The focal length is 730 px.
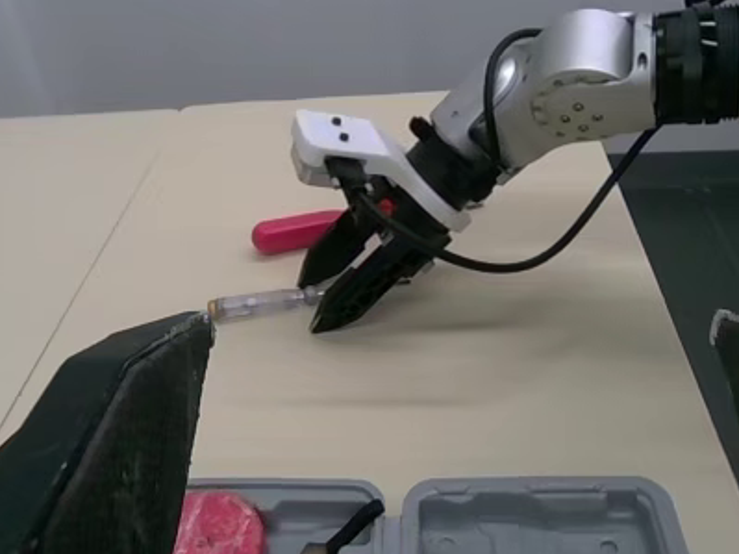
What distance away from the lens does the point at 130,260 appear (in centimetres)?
52.8

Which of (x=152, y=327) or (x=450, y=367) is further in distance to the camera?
(x=450, y=367)

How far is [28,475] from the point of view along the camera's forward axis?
6.2 cm

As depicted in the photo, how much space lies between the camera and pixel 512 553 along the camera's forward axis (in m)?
0.315

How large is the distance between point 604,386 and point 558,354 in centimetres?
3.4

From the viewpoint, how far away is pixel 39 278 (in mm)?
520

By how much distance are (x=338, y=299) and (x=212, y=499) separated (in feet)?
0.464

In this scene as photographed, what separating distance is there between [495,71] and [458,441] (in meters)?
0.196

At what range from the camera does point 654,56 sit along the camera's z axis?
344 millimetres

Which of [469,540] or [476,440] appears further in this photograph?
[476,440]

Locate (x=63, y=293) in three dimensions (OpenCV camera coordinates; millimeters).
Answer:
(-207, 12, 504)

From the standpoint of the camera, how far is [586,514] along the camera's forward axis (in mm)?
320

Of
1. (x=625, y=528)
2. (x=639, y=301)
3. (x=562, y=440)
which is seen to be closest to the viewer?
(x=625, y=528)

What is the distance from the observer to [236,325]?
1.522 ft

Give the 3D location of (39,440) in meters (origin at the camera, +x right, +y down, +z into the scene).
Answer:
(-0.029, 0.015, 0.066)

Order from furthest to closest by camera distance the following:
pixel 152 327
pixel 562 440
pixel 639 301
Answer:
pixel 639 301 > pixel 562 440 > pixel 152 327

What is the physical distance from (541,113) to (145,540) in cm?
33.3

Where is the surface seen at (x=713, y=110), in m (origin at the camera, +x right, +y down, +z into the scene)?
(0.169, -0.082, 0.346)

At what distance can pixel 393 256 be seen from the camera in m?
0.414

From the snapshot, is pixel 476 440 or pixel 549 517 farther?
pixel 476 440

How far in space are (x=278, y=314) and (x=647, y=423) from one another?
0.754 ft

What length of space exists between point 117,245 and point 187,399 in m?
0.483

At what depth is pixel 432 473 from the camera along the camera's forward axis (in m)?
0.361
